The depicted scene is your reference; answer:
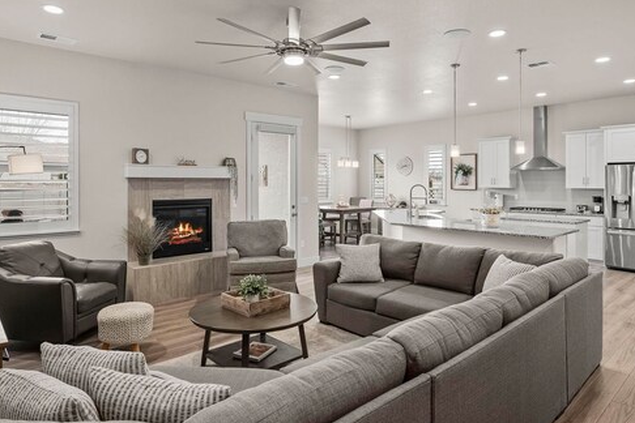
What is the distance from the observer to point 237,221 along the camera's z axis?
5.93 meters

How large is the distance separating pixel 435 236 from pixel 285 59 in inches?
115

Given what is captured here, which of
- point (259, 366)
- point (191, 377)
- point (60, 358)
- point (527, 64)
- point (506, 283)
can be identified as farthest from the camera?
point (527, 64)

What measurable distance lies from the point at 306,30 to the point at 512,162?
5881 millimetres

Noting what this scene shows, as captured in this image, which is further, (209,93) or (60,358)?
(209,93)

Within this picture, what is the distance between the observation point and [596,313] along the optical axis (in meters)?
3.07

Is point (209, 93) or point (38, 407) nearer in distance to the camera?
point (38, 407)

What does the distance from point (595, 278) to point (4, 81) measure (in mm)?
5508

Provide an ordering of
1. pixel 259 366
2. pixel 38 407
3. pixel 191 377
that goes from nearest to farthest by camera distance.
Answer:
pixel 38 407, pixel 191 377, pixel 259 366

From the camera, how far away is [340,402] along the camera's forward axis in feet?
4.29

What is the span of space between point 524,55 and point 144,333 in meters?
4.80

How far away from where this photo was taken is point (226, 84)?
594 cm

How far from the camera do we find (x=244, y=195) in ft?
20.3

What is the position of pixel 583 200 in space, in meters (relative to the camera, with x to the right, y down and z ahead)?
(4.66, -0.19, 7.61)

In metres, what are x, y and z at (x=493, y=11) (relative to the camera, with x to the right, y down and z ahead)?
(1.46, -1.67, 3.60)

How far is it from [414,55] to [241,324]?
353 centimetres

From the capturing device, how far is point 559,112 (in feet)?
25.6

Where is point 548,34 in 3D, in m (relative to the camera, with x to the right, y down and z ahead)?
(2.21, -1.70, 4.16)

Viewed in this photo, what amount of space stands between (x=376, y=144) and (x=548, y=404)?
29.5ft

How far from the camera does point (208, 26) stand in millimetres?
3926

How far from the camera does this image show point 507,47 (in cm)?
455

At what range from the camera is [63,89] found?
4.58m
